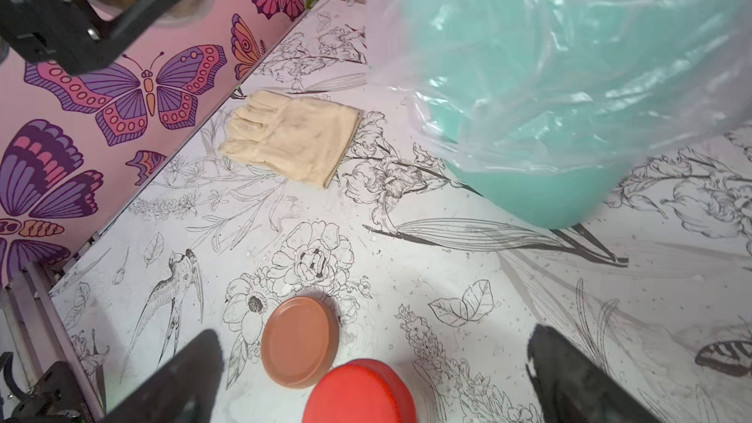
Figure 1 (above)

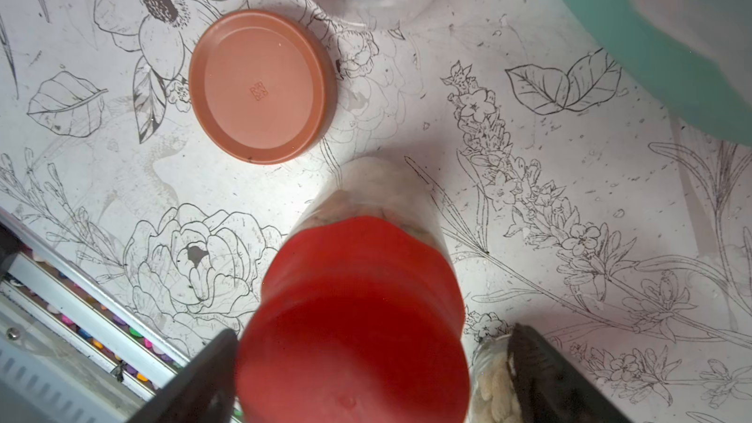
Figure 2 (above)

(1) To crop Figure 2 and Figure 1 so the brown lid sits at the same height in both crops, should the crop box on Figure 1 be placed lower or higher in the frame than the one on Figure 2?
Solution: lower
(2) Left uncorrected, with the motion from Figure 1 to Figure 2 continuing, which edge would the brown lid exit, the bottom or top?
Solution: top
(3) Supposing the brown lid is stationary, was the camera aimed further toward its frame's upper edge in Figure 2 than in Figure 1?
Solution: no
